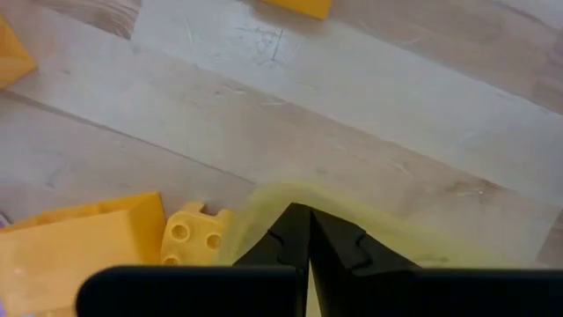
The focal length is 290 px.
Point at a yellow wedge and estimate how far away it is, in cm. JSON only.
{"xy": [80, 256], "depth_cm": 11.9}
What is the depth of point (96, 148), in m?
0.144
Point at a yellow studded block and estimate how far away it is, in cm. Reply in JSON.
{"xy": [195, 232], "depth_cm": 12.8}
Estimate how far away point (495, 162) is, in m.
0.147
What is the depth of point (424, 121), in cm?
14.3
